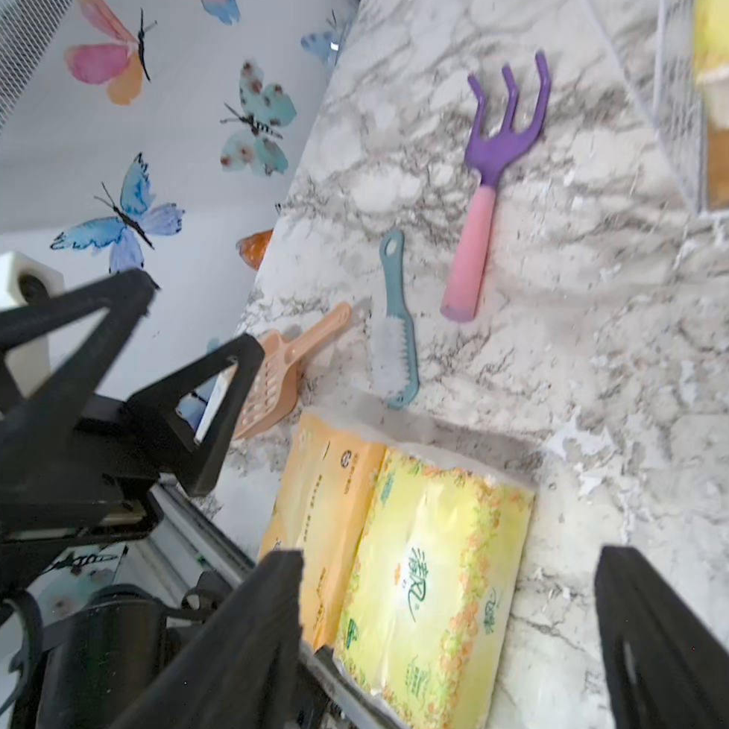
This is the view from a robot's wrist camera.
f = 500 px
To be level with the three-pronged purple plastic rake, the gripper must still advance 35.4 cm.
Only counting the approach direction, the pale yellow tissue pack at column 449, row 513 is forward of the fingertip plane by 13.1 cm.
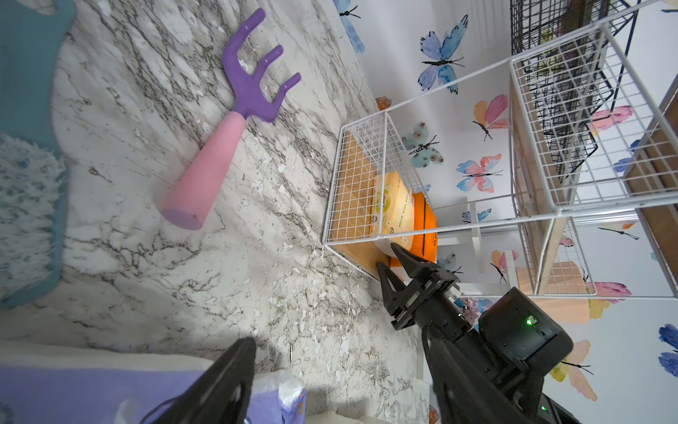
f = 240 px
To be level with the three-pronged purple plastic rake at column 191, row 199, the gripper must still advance 8.7 cm.
